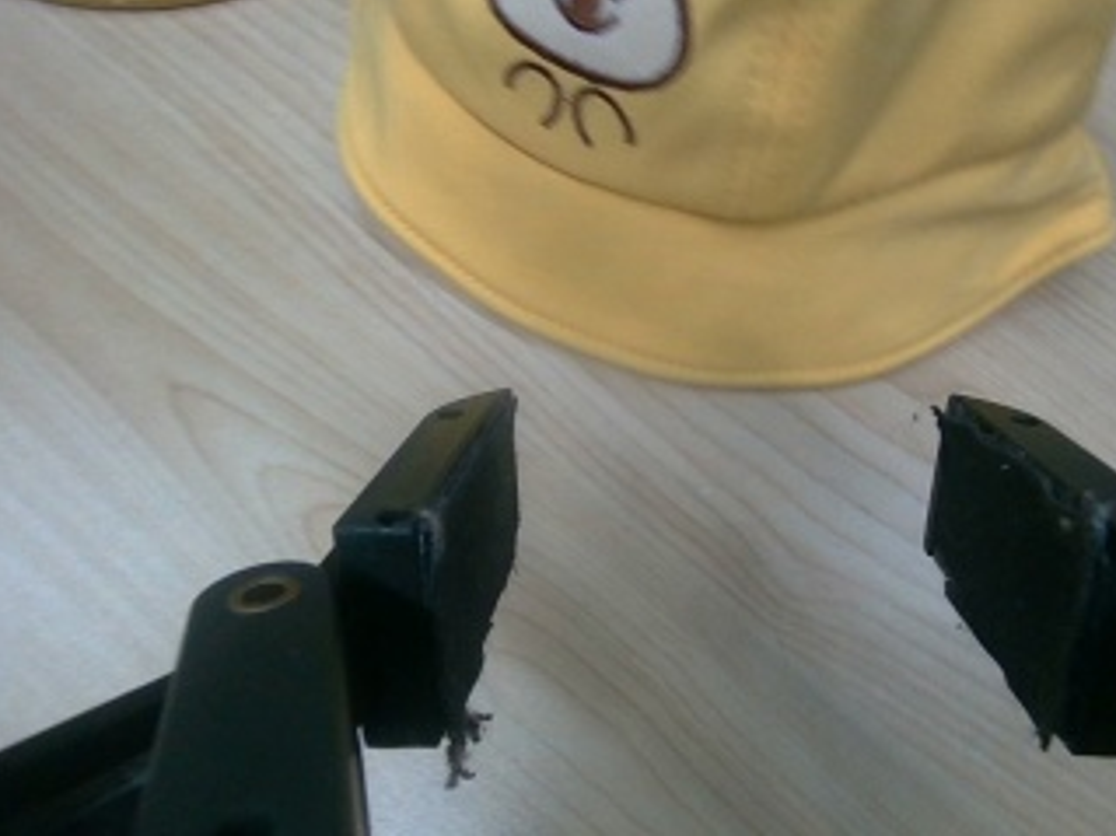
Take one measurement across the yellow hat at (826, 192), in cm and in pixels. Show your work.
Physical size ≈ 18.7 cm
Edges: (362, 192), (1110, 192)
Size in pixels = 1110 - 362 = 748 px
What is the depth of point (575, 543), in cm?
17.8
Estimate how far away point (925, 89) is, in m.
0.151
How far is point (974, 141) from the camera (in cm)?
16.2
